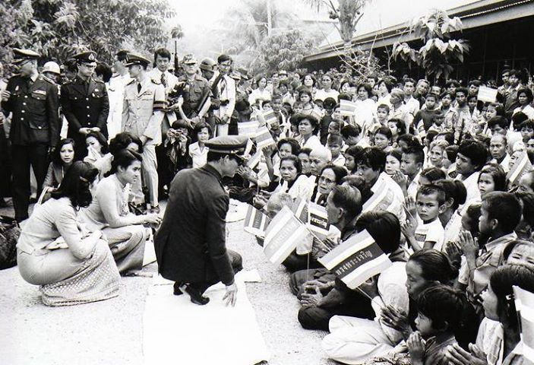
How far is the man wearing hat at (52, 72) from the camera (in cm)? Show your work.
Edges: (53, 61), (53, 82)
Physical size ≈ 29.7 cm
Size in pixels = 82 - 61 = 21 px
Focal length ≈ 570 px
Depth = focal length × physical size / size in pixels = 570 × 29.7 / 21 = 806.1 cm
